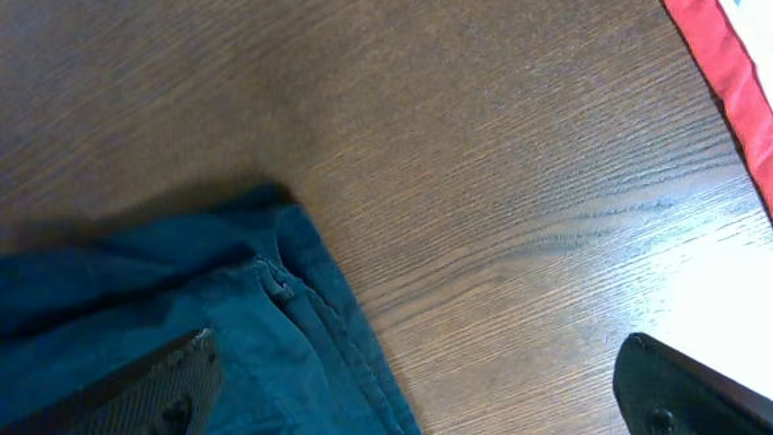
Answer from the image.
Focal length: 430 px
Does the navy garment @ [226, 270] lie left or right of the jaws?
Left.
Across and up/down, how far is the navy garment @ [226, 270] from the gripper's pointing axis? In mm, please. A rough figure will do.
115 millimeters to the left, 75 millimeters down.
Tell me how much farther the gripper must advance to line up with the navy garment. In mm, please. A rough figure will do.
About 142 millimeters.
